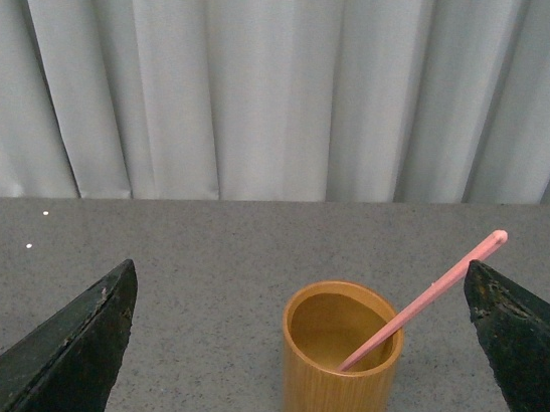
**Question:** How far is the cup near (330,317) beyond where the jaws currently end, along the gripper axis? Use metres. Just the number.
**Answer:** 0.148

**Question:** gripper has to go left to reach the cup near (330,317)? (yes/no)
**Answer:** no

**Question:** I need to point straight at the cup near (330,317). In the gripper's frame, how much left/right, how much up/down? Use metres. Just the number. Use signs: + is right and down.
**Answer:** [0.048, 0.187]

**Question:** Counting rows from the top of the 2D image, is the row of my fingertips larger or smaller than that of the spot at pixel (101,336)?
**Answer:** smaller

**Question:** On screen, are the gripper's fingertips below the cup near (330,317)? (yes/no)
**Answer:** no

